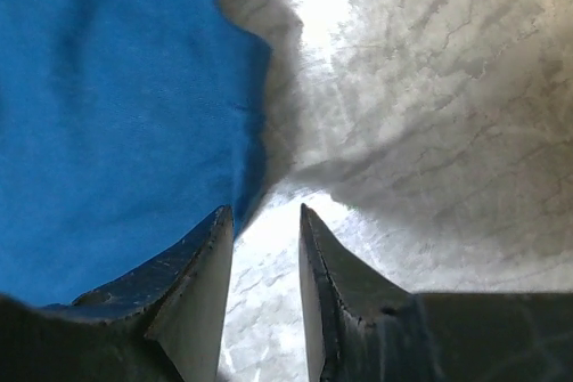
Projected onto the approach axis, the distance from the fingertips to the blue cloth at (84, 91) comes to 6.0 centimeters.
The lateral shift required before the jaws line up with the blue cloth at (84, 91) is 7.7 centimeters to the left.
